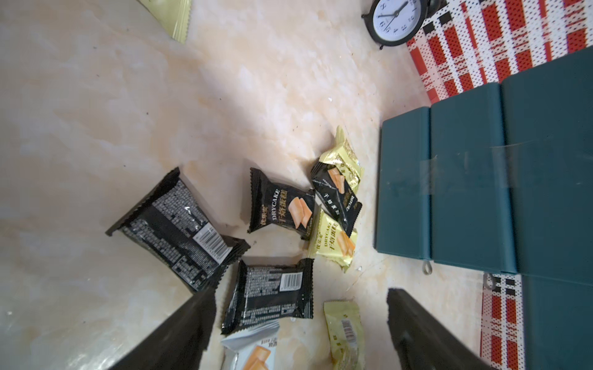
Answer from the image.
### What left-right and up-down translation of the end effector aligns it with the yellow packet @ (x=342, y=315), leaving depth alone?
51 millimeters right, then 151 millimeters down

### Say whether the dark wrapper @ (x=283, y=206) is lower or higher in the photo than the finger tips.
higher

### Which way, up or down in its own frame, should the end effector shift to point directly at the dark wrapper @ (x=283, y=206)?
down

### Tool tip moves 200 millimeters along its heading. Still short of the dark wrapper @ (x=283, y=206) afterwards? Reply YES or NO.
NO

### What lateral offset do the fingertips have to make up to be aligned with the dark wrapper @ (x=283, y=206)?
16 millimeters left

